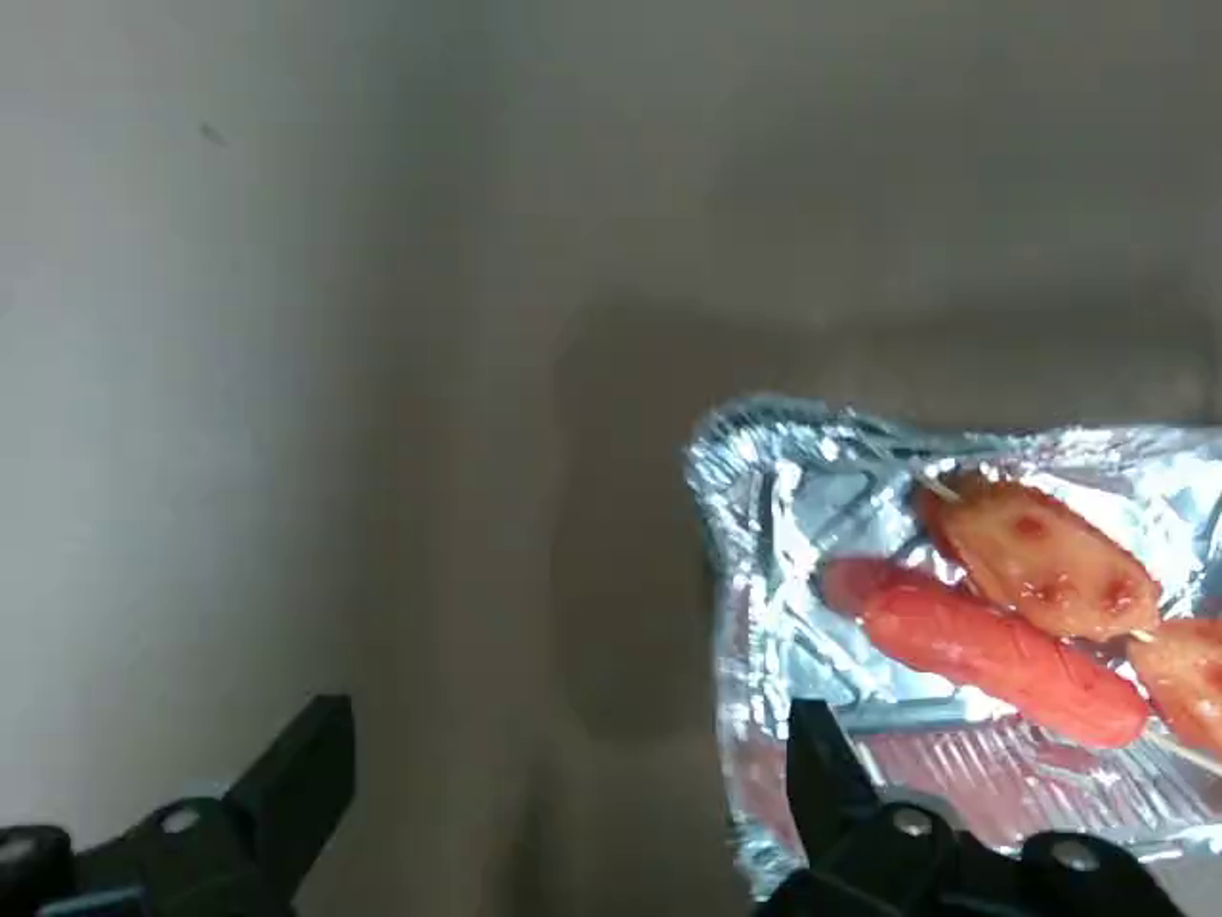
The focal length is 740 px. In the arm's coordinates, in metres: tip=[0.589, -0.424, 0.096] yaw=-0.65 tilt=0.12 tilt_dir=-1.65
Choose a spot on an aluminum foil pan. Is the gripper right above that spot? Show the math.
Aluminum foil pan: pixel (799, 482)
Where the gripper would land: (575, 553)
Gap right in the picture ~ 0.073 m
Gap up in the picture ~ 0.024 m
Picture right, in the arm's axes = (cos(yaw), sin(yaw)) = (cos(-0.65), sin(-0.65)) = (0.796, -0.605)
Picture up, in the arm's axes = (-sin(yaw), cos(yaw)) = (0.605, 0.796)
Move = gap right * picture right + gap up * picture up = 0.073 * (0.796, -0.605) + 0.024 * (0.605, 0.796) = (0.073, -0.025) m
Target = tip + move = (0.589, -0.424) + (0.073, -0.025) = (0.662, -0.449) m
Length of the move = sqrt(0.073**2 + (-0.025)**2) = 0.077 m
Lined up (within 0.02 m)? 0.077 >= 0.02, so no
